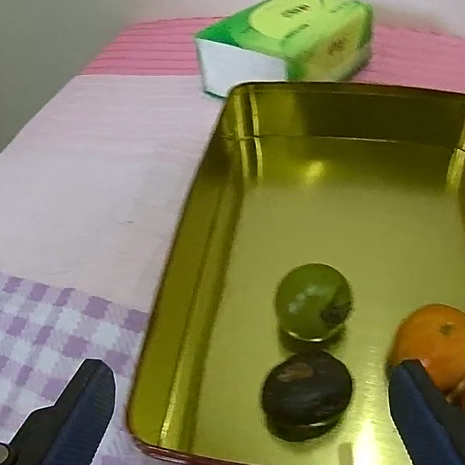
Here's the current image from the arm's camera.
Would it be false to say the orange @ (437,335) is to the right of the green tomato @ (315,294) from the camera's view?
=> No
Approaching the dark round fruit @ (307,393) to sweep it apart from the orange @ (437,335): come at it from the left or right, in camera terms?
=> Right
